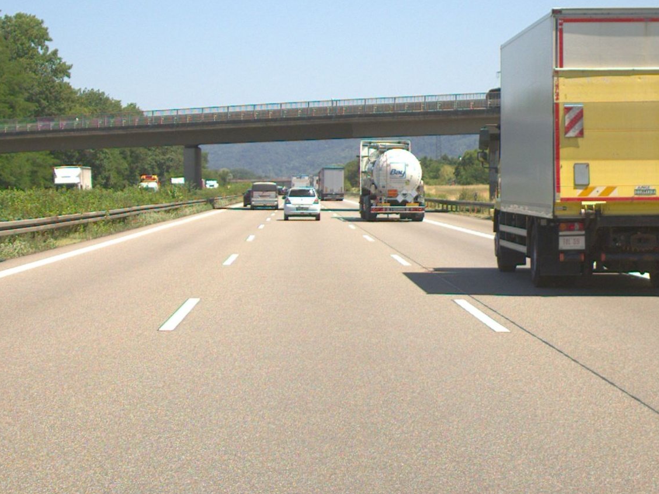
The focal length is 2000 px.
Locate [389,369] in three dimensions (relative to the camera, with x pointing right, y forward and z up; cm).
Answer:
(49, 1644, -100)

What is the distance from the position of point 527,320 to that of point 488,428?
9932mm

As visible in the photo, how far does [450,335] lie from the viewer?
20.1m

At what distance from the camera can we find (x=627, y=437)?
12.1 m

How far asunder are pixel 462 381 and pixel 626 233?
12.3 meters

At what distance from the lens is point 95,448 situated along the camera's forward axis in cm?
1145

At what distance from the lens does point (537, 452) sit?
11.3 meters

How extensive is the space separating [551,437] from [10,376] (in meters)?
5.29

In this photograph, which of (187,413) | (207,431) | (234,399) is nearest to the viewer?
(207,431)

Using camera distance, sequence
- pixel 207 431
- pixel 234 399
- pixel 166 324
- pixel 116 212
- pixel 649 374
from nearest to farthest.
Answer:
pixel 207 431 < pixel 234 399 < pixel 649 374 < pixel 166 324 < pixel 116 212

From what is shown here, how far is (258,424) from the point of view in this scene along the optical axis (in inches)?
503

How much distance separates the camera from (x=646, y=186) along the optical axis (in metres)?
26.5

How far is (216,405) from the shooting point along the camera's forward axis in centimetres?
1376

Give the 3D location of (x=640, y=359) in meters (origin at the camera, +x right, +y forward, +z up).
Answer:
(2.73, 17.62, -0.98)

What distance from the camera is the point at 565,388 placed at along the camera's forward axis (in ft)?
49.2

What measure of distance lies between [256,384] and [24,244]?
89.6 ft

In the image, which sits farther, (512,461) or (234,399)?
(234,399)

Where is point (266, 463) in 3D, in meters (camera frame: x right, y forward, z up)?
(-0.34, 10.89, -1.17)

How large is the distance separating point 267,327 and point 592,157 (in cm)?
703

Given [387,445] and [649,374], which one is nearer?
[387,445]

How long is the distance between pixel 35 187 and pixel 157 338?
121 ft

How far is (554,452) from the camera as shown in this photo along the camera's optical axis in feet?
37.6

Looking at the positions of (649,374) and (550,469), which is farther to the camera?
(649,374)
